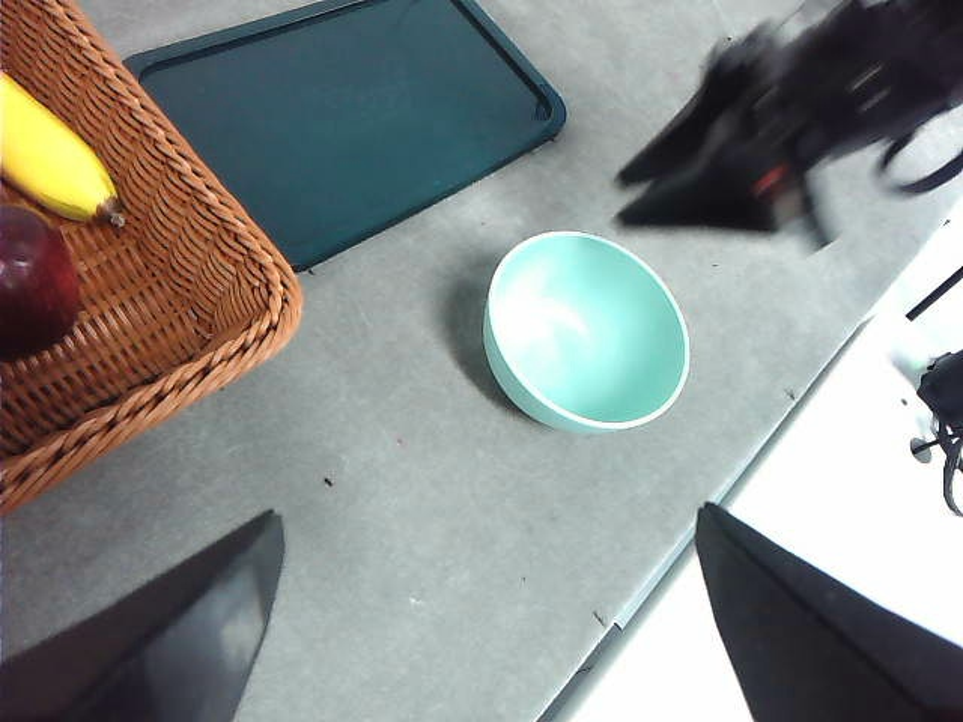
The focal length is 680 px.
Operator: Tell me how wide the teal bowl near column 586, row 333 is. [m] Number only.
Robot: 0.123
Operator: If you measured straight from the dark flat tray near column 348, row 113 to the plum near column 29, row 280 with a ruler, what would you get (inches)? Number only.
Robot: 9.1
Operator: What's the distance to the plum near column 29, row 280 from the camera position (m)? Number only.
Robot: 0.272
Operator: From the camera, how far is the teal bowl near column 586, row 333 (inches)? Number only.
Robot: 17.4
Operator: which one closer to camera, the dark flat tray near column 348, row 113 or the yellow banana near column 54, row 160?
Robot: yellow banana
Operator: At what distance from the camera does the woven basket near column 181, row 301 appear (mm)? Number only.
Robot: 345
